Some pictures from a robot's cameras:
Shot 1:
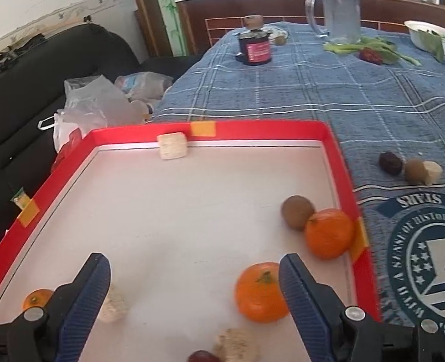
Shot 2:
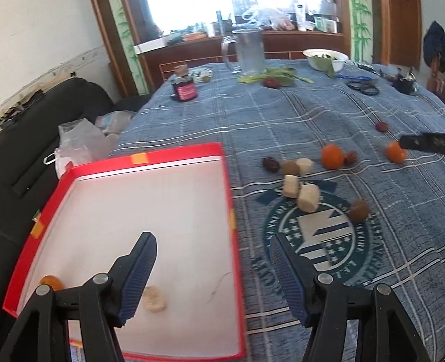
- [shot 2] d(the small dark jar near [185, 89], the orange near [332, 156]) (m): 0.38
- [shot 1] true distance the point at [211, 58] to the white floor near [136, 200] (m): 0.37
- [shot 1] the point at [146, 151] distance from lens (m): 0.29
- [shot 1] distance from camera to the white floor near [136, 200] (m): 0.23
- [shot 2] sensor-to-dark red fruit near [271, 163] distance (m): 0.27
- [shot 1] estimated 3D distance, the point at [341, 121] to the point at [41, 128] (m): 0.90
